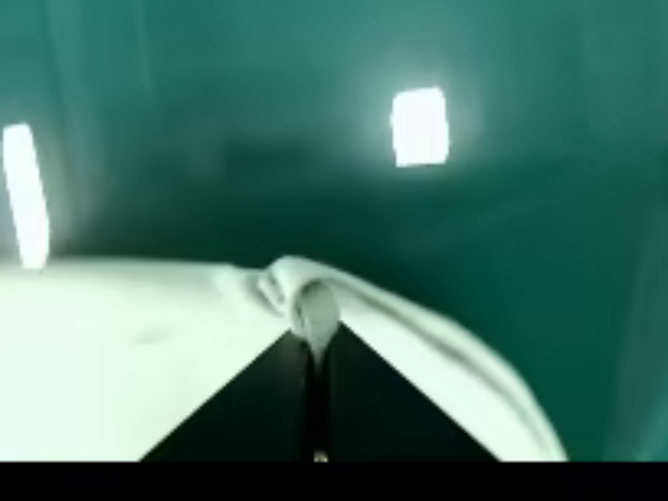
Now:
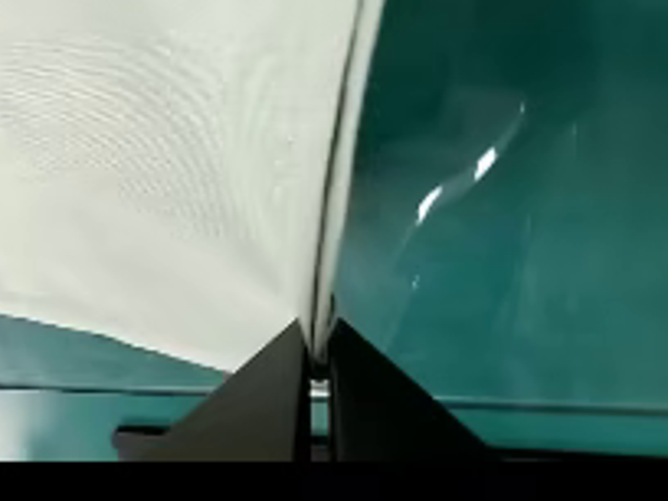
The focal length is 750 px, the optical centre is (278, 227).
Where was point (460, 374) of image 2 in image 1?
out of view
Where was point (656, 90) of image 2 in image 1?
out of view
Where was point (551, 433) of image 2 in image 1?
out of view
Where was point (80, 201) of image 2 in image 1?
out of view
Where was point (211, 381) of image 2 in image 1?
out of view
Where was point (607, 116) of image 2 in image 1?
out of view
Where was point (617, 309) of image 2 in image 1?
out of view
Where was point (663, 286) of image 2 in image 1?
out of view
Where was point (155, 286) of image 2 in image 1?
out of view
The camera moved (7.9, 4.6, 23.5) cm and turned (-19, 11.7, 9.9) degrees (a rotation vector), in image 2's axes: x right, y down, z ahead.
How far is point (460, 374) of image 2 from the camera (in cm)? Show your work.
In image 1: out of view, so can't triangulate
Estimated depth ~ 30.2 cm
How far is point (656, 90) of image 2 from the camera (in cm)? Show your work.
In image 1: out of view, so can't triangulate
Estimated depth ~ 22.8 cm
